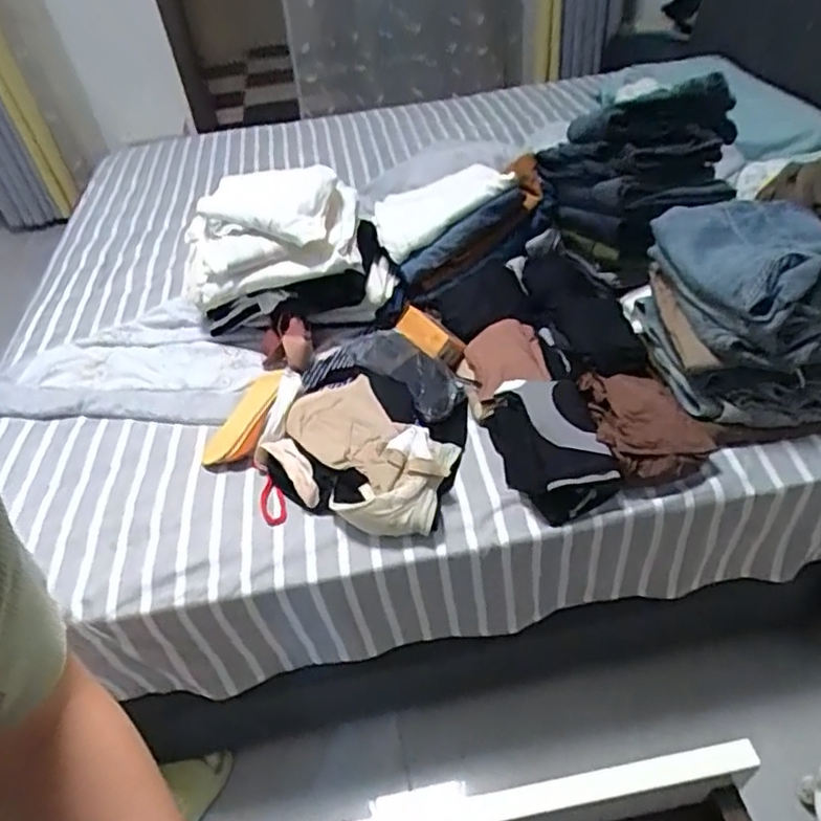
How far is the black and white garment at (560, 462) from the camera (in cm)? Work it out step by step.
Opposite edges: (509, 380), (579, 516)
True size ~ 21.8 cm
Size in pixels = sqrt((579 - 509)**2 + (516 - 380)**2) = 153 px
Focal length ~ 640 px
Depth = focal length * true size / size in pixels = 640 * 21.8 / 153 = 91.2 cm
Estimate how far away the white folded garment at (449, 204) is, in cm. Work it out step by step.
Opposite edges: (389, 257), (512, 172)
True size ~ 29.2 cm
Size in pixels = sqrt((512 - 389)**2 + (257 - 172)**2) = 150 px
Depth = focal length * true size / size in pixels = 640 * 29.2 / 150 = 124.6 cm
